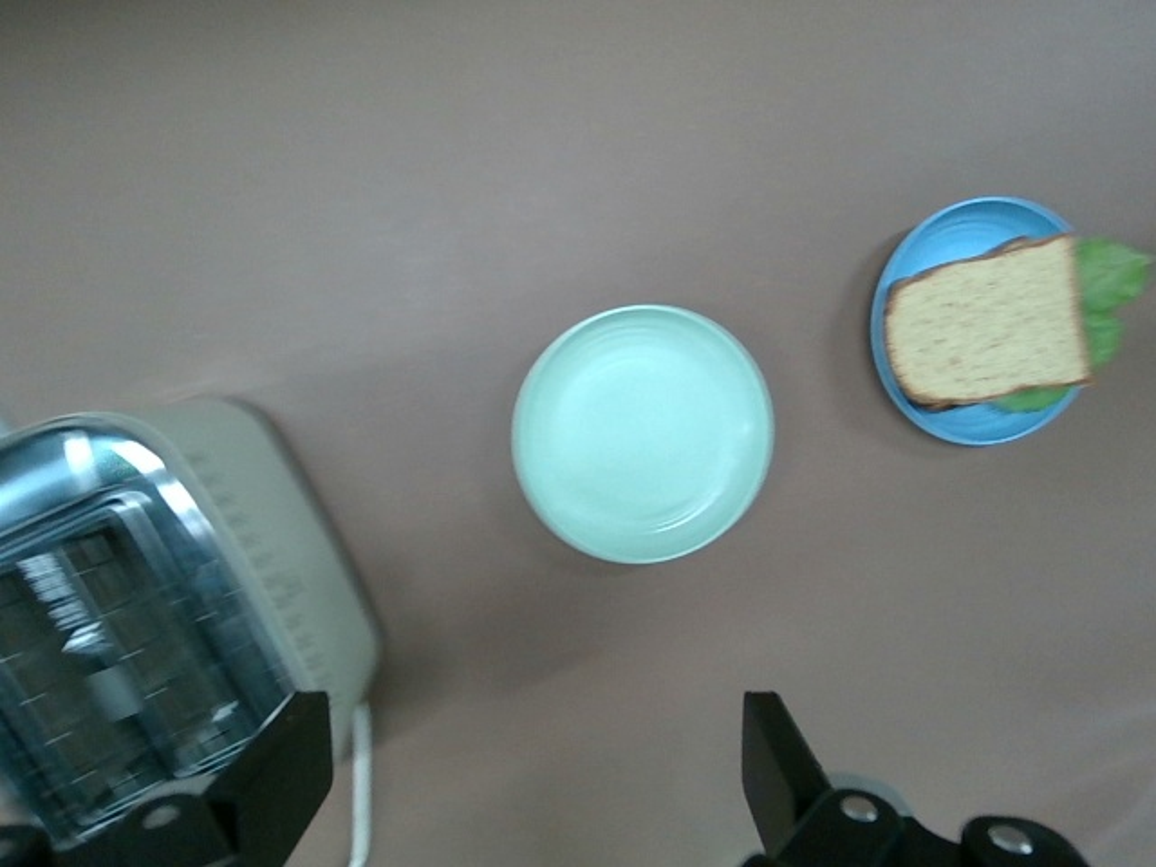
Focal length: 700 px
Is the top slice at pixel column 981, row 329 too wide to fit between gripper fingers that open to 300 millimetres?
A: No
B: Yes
A: No
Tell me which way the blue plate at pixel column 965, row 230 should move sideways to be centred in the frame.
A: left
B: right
A: left
